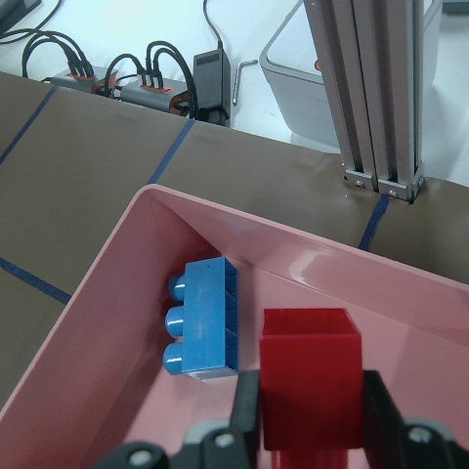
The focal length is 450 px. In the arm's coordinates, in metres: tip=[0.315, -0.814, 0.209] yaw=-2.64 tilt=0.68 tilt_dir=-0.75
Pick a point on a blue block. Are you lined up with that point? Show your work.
Blue block: pixel (205, 324)
Spot straight below the gripper: (309, 398)
Offset right in the picture ≈ -0.115 m
Offset up in the picture ≈ 0.093 m
Picture right, in the arm's axes = (cos(yaw), sin(yaw)) = (cos(-2.64), sin(-2.64)) = (-0.877, -0.481)
Picture up, in the arm's axes = (-sin(yaw), cos(yaw)) = (0.481, -0.877)
Move = offset right × picture right + offset up × picture up = -0.115 × (-0.877, -0.481) + 0.093 × (0.481, -0.877) = (0.146, -0.026) m
Goal = tip + move = (0.315, -0.814) + (0.146, -0.026) = (0.461, -0.840) m
Distance to move = √(0.146² + (-0.026)²) = 0.148 m
Lined up (within 0.02 m)? 0.148 ≥ 0.02, so no
